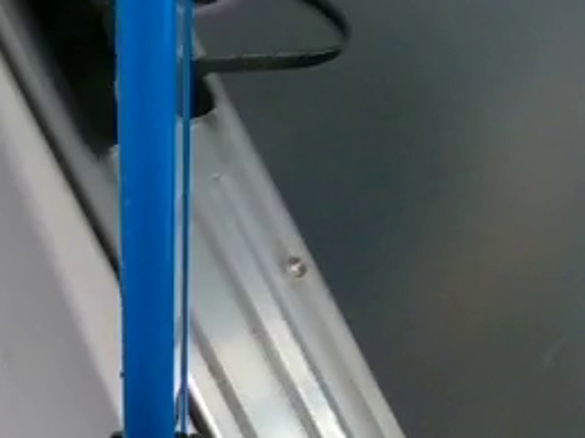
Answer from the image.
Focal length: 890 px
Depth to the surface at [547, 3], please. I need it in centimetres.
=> Around 59.0 centimetres.
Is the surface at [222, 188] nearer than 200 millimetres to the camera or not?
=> nope
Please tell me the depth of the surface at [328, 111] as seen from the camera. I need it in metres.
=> Roughly 0.465 metres.
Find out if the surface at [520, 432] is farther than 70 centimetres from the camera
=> nope
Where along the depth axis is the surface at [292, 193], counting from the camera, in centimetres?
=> Roughly 43.4 centimetres from the viewpoint.
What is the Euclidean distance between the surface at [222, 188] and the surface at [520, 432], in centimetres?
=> My estimate is 19.5 centimetres.
